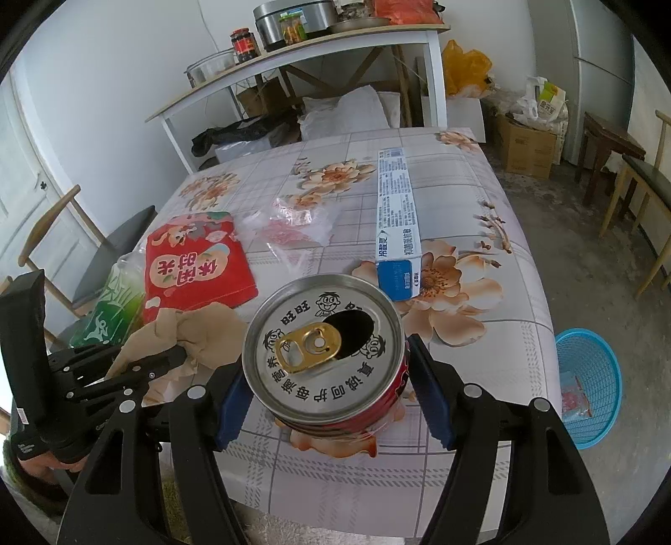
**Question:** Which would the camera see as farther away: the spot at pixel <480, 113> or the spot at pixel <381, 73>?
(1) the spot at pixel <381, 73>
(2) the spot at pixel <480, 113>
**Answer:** (1) the spot at pixel <381, 73>

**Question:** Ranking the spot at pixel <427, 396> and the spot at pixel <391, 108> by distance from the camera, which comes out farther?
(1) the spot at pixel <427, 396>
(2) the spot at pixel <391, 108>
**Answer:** (2) the spot at pixel <391, 108>

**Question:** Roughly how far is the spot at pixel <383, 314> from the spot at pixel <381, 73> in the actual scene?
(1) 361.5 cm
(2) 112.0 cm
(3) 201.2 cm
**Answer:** (3) 201.2 cm

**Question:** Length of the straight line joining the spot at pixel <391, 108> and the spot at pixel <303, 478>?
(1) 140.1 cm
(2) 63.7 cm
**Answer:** (1) 140.1 cm

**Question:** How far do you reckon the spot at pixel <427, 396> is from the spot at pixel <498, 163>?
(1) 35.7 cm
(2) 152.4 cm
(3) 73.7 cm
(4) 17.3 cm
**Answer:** (2) 152.4 cm

